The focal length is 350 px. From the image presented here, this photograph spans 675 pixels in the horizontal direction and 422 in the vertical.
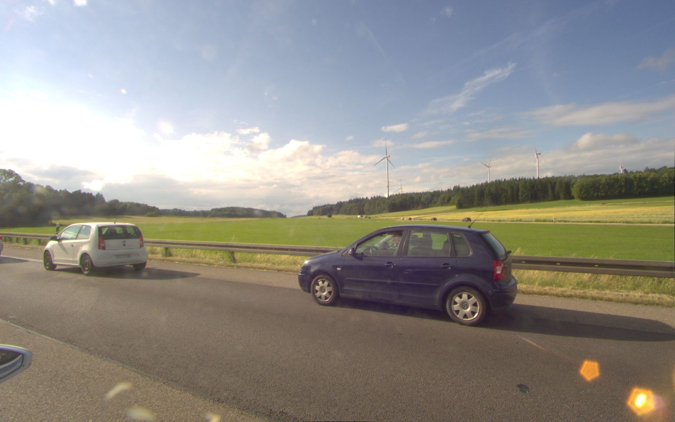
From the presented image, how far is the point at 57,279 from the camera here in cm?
890

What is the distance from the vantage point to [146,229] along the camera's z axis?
35.4 feet

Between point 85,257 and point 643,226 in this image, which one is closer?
point 85,257

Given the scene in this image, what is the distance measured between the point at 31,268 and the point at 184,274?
18.0 ft

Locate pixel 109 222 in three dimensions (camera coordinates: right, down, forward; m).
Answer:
(-6.87, 0.13, 10.38)

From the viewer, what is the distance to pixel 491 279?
4.82 metres

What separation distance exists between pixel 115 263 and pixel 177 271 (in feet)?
5.41

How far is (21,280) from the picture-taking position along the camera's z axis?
28.8 feet

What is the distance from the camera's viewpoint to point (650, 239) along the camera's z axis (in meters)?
40.5

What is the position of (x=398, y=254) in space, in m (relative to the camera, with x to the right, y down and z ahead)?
(1.00, 0.60, 5.76)

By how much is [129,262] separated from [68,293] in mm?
3005

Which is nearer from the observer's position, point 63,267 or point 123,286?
point 123,286

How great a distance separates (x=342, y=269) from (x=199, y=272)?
243 inches

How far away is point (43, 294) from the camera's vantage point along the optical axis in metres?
7.03

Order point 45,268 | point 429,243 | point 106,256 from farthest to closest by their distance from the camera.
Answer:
point 45,268
point 106,256
point 429,243

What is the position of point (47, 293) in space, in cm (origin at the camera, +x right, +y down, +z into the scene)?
(-607, 152, 721)

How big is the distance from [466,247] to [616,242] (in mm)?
42513

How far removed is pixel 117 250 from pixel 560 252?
31.9 m

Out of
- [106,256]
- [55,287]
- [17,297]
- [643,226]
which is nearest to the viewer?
[17,297]

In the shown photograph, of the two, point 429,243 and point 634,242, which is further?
point 634,242

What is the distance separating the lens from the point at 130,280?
8.91 metres

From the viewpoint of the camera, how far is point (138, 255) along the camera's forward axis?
1040cm

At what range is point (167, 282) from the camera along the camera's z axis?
27.9ft
